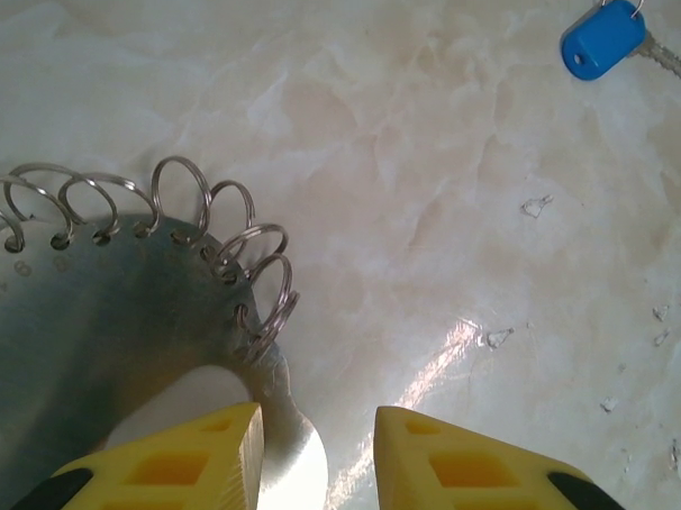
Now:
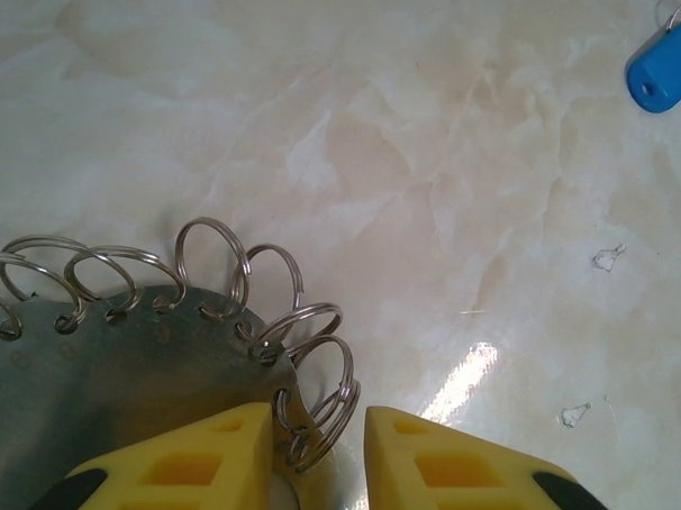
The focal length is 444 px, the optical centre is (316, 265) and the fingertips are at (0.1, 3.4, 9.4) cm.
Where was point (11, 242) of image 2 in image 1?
[16, 167]
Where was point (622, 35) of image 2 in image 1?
[559, 10]
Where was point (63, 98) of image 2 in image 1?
[54, 53]
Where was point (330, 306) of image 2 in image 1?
[276, 226]
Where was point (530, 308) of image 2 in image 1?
[463, 246]
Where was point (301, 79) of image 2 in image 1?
[263, 43]
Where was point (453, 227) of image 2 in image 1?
[395, 174]
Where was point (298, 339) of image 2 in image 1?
[254, 262]
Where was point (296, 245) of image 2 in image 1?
[254, 183]
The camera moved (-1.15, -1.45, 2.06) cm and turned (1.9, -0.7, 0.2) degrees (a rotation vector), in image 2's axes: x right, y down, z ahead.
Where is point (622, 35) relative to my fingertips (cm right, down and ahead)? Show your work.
Same point in image 1: (559, 10)
Lens distortion: small
Corrected for the turn = (559, 10) rotated by (-1.9, 0.7, -0.2) degrees = (561, 27)
Disparity in x = 561 - 622 = -61 px
Pixels from centre = 561 - 316 = 245 px
Depth = (focal length × move right - pixels from centre × move ahead) / disparity = (444 × (-1.15) - 245 × 2.06) / (-61) = (-510.6 - 504.7) / (-61) = -1015.3 / (-61) = 16.6 cm
Right of the camera ≈ 11.6 cm
Down from the camera ≈ -8.7 cm
Offset = (right, down, depth) - fingertips = (11.6, -8.7, 16.6) - (0.1, 3.4, 9.4) = (11.5, -12.1, 7.2) cm
Would closing now pinch that exact spot? no
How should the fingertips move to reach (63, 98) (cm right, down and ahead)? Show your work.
Same point in image 1: (54, 53)
Lens distortion: small
Corrected for the turn = (54, 53) rotated by (-1.9, 0.7, -0.2) degrees = (64, 73)
Disparity in y = 73 - 98 = -25 px
Pixels from centre = 73 - 265 = -192 px
Depth = (focal length × move down - pixels from centre × move ahead) / disparity = (444 × (-1.45) - (-192) × 2.06) / (-25) = (-643.8 - (-395.52)) / (-25) = -248.28 / (-25) = 9.9 cm
Right of the camera = (x - centre x) × depth / focal length = (63 - 316) × 9.9 / 444 = -5.6 cm
Down from the camera = (y - centre y) × depth / focal length = (98 - 265) × 9.9 / 444 = -3.7 cm
Offset = (right, down, depth) - fingertips = (-5.6, -3.7, 9.9) - (0.1, 3.4, 9.4) = (-5.7, -7.1, 0.5) cm
Would closing now pinch that exact spot? no
